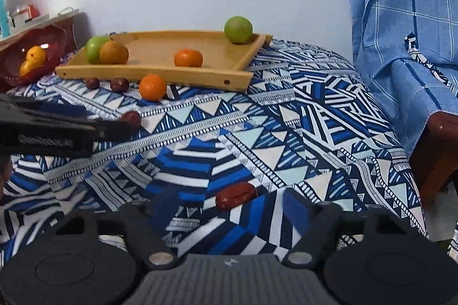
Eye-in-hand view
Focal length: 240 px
If the robot picked up the wooden tray located at (151, 49), it would carry it to the dried red date located at (235, 195) by moving it to the right in the frame.
Vertical direction of the bright orange located at (185, 56) from the dried red date located at (235, 195) in the frame: up
toward the wooden tray located at (151, 49), the camera-relative depth direction for the dried red date located at (235, 195): farther
toward the bright orange located at (185, 56), the camera-relative depth direction for the dried red date located at (235, 195): farther
